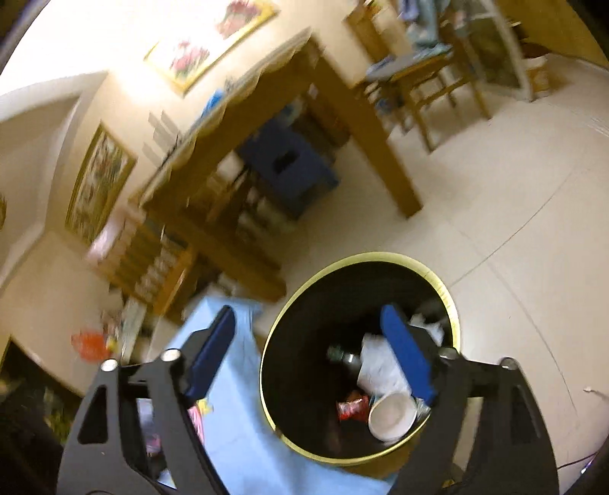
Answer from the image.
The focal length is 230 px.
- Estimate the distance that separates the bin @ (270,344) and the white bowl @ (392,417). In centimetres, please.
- Roughly 20.1 centimeters in a straight line.
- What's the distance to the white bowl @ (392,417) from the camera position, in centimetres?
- 23.9 centimeters.
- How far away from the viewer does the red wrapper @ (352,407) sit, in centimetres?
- Roughly 28.8 centimeters.
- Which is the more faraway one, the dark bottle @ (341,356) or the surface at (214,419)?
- My answer is the dark bottle @ (341,356).
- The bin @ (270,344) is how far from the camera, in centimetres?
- Roughly 28.9 centimeters from the viewpoint.
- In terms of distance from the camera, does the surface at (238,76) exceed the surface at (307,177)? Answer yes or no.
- yes
